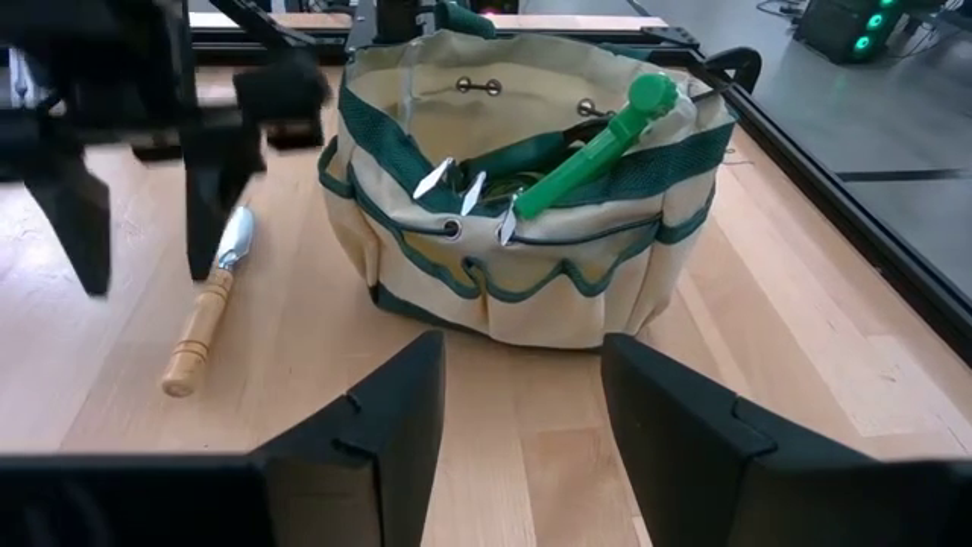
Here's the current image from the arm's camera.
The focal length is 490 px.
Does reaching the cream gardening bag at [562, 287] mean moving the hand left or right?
Right for the cream gardening bag at [562, 287].
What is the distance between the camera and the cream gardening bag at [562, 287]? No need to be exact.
It's about 234mm away.
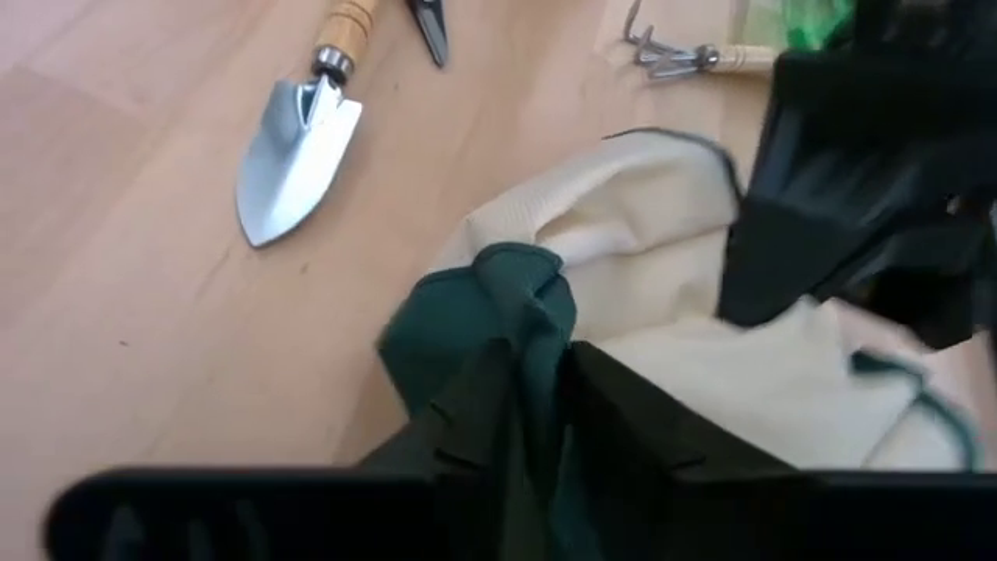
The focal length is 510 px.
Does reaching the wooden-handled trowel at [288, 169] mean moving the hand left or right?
Left for the wooden-handled trowel at [288, 169].
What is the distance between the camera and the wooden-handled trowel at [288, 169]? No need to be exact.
It's about 179mm away.
